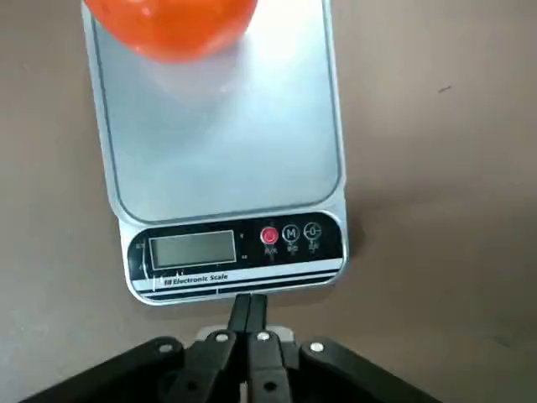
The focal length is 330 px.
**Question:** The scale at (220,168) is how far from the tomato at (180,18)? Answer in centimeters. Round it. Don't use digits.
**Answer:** Eight centimetres.

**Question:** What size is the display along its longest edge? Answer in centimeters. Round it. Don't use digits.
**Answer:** Five centimetres.

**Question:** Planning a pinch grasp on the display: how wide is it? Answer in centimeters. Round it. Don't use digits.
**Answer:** Two centimetres.

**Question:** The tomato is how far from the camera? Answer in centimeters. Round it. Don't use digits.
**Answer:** Fourteen centimetres.

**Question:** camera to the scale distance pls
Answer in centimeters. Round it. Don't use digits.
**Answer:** Twenty centimetres.

